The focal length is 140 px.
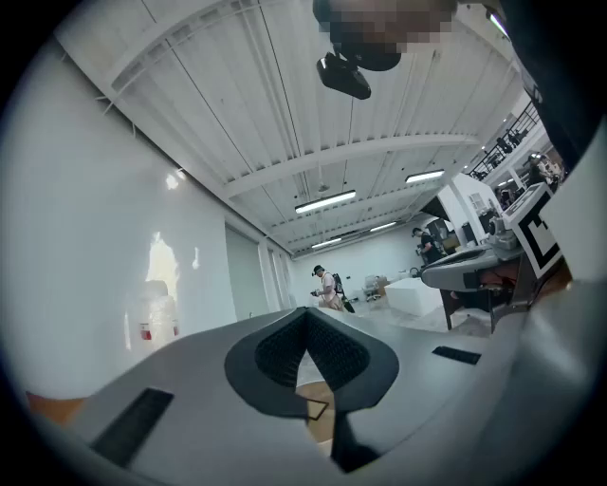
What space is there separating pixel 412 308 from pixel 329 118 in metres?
3.610

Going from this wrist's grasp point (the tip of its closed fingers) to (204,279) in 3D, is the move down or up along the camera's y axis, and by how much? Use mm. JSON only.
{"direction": "down", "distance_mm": 371}

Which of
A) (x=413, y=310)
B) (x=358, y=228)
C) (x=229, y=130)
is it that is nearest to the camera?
(x=229, y=130)

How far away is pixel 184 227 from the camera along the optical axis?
4.084 ft

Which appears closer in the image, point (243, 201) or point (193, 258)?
point (193, 258)

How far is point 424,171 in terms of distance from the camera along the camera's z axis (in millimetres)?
2772

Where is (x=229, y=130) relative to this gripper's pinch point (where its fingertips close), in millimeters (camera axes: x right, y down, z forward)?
(-834, -1263, 1108)

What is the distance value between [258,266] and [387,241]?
451.3cm

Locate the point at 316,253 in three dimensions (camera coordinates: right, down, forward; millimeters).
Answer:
(432, 478, 5257)

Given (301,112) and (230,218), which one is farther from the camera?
(230,218)

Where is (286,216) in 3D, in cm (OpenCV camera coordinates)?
(-43.3, -59.0, 342.1)

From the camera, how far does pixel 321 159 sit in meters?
1.791

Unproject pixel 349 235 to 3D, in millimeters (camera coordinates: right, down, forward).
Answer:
(1586, -184, 4910)

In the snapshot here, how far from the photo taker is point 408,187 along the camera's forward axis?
11.187 ft

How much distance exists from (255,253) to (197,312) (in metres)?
2.239

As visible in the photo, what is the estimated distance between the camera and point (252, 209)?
2740 millimetres

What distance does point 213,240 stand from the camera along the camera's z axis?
170.4 centimetres

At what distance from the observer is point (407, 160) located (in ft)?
7.718

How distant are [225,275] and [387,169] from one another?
11.433ft

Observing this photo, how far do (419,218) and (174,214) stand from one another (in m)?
6.950

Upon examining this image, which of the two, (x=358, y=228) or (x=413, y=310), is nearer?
(x=413, y=310)

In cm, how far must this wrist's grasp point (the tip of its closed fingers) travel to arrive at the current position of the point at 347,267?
513.9

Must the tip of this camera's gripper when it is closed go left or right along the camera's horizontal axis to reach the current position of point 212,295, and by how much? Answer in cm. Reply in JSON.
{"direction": "left", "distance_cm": 105.2}

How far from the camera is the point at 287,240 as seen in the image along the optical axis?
184.20 inches

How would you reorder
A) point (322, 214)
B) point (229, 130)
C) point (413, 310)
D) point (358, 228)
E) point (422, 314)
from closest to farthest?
point (229, 130), point (422, 314), point (413, 310), point (322, 214), point (358, 228)

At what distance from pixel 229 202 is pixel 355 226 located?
156.90 inches

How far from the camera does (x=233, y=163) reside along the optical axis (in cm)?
165.3
